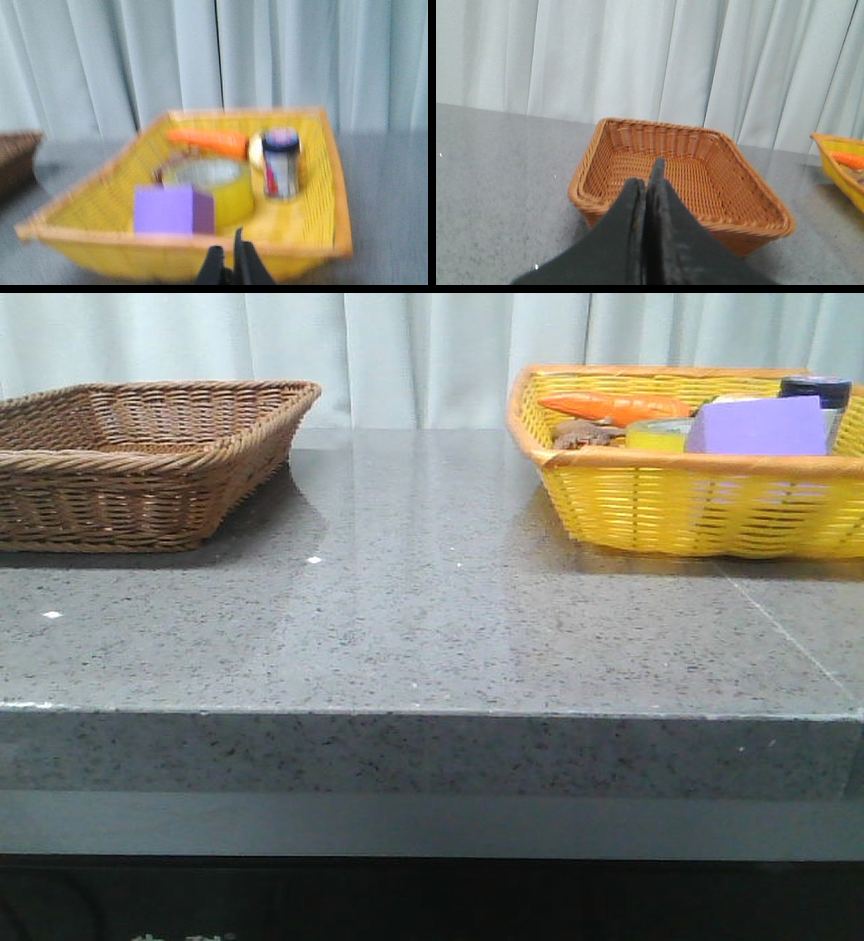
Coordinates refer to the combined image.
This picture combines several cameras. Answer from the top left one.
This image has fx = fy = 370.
Q: Should the hand be moved left or right to match up with the dark-lidded can at (x=281, y=162)?
A: Right.
Q: Exercise: find the lateral displacement from the fingertips to the purple block at (x=173, y=210). I need it in millimetres.
A: Left 50mm.
Q: how far ahead along the gripper direction is the dark-lidded can at (x=281, y=162)
I need it in millimetres.
A: 339mm.
Q: How far must I push the gripper forward so the fingertips line up with the purple block at (x=173, y=210) in millimetres?
A: 195mm.
